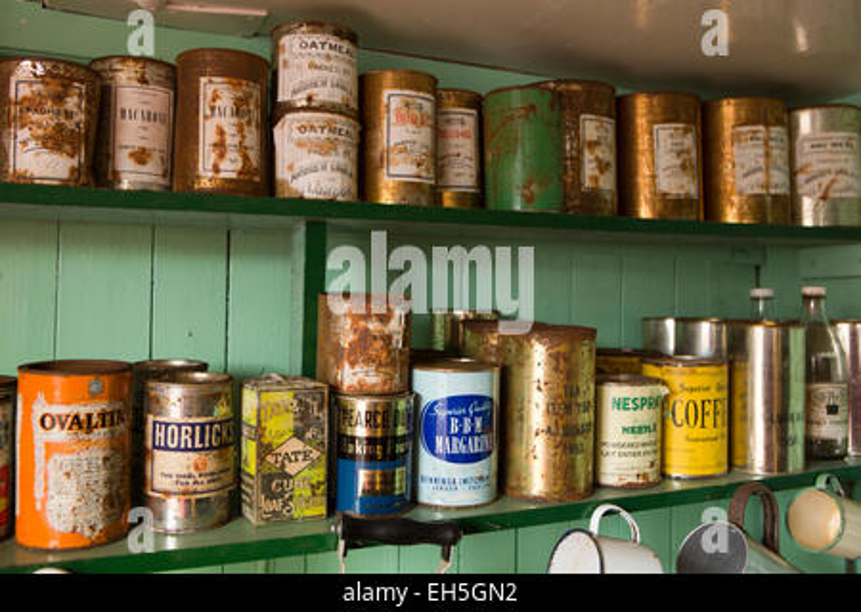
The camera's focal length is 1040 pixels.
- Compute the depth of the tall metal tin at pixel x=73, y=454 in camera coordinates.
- 102.0 cm
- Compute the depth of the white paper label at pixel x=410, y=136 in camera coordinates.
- 120.9 cm
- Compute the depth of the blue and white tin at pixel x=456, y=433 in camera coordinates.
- 115.7 cm
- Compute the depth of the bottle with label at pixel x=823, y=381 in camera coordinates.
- 143.7 cm
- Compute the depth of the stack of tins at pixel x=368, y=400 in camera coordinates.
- 112.2 cm
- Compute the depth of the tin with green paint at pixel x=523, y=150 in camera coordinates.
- 126.2 cm
